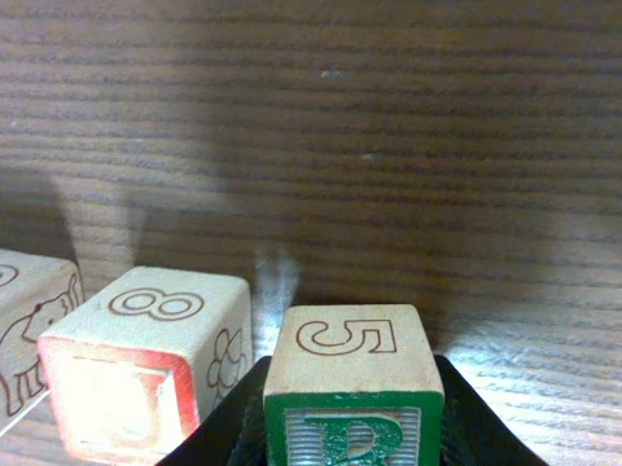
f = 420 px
lens-to-spot at pixel [297, 426] distance ... 7.2 cm
depth of the spot at pixel [288, 180] ... 9.1 cm
distance from camera to the spot at pixel [452, 159] ... 8.2 cm
true distance the spot at pixel [551, 394] to the spot at pixel [297, 426] ... 6.5 cm
the spot at pixel [474, 246] camera depth ... 8.7 cm
depth of the spot at pixel [329, 74] ... 8.1 cm
depth to the spot at pixel [551, 394] ... 9.6 cm
